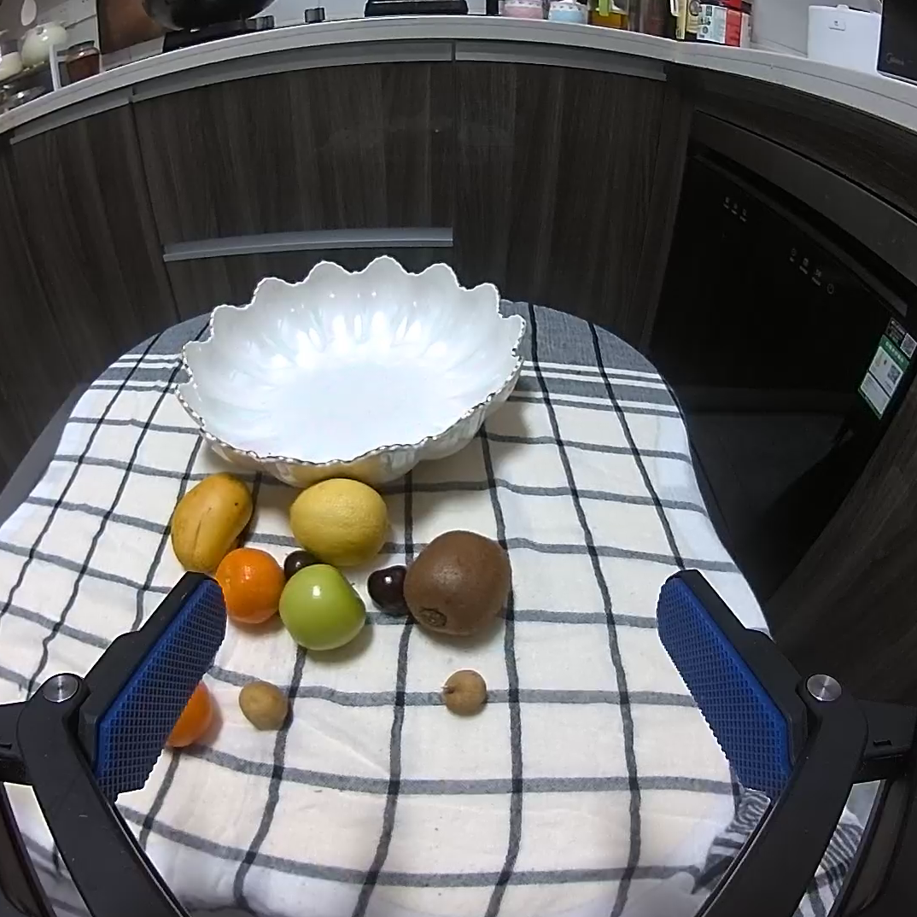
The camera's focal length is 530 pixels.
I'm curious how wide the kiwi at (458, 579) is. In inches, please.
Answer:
2.1 in
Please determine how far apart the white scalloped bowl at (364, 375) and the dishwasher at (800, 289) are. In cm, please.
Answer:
48.5 cm
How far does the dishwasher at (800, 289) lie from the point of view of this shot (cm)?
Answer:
48.0 cm
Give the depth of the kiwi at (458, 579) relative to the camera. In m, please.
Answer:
0.268 m
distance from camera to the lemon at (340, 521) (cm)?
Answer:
30.0 cm
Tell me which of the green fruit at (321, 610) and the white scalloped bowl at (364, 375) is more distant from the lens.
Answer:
The white scalloped bowl
